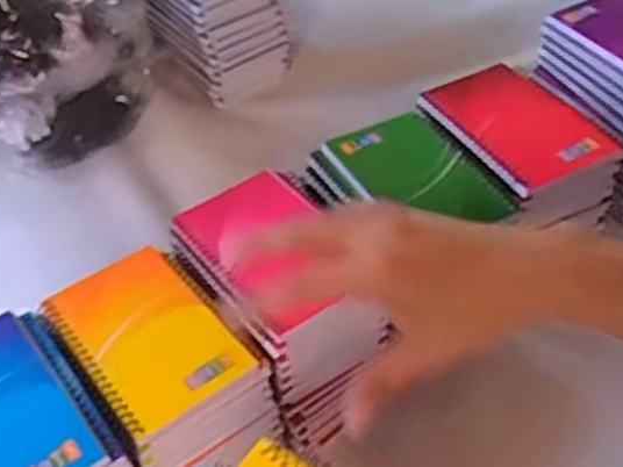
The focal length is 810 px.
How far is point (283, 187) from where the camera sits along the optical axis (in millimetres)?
555

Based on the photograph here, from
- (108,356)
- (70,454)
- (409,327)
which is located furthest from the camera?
(108,356)

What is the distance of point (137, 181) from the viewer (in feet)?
2.415

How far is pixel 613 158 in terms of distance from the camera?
54.7 centimetres

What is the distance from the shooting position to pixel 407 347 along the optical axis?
364 mm

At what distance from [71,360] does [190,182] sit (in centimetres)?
28.1

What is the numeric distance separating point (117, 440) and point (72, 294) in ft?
0.399

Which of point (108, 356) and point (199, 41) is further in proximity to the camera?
point (199, 41)

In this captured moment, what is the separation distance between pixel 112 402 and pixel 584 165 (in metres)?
0.339

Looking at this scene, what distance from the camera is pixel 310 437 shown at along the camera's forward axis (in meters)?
0.541

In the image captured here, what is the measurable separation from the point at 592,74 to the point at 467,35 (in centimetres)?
34.7

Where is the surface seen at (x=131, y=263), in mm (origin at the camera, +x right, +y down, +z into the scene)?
(-118, 20, 534)

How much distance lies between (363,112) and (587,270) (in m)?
0.507

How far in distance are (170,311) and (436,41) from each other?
58.2 cm

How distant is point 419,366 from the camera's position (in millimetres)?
364

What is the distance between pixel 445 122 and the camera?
22.99 inches

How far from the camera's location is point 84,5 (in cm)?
75.9

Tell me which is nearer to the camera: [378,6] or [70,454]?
[70,454]

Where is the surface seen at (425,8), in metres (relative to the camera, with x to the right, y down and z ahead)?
(0.140, -0.275, 0.986)

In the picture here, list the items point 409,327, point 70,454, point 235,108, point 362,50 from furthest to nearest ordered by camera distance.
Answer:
point 362,50 → point 235,108 → point 70,454 → point 409,327

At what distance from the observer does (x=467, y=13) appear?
38.74 inches

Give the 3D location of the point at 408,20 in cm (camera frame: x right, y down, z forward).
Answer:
(11.6, -25.6, 96.8)

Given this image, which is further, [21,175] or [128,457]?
[21,175]
